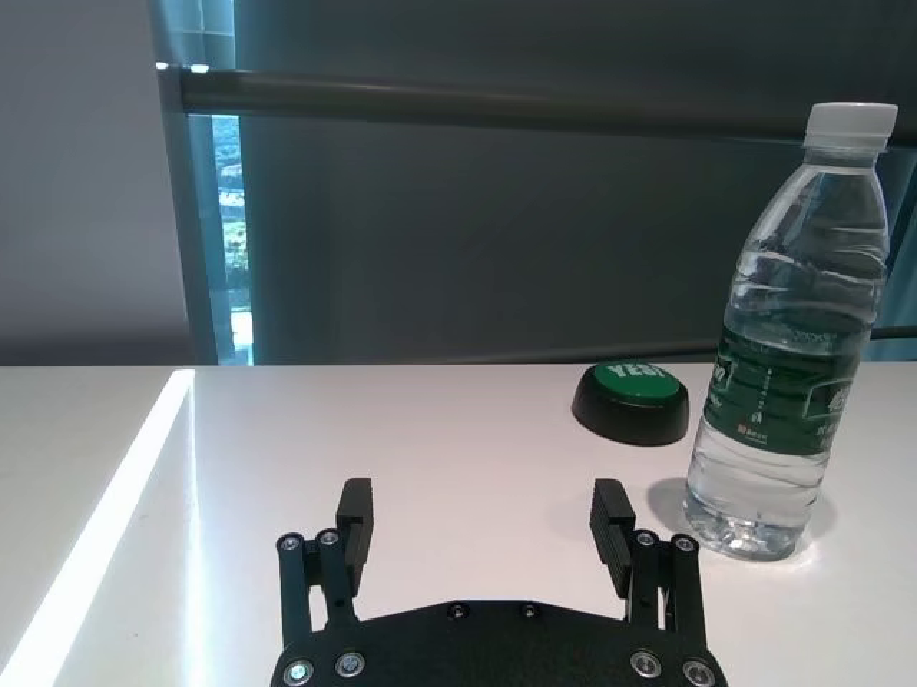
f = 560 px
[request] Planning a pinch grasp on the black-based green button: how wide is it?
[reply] 8.1 centimetres
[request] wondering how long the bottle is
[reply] 22.5 centimetres
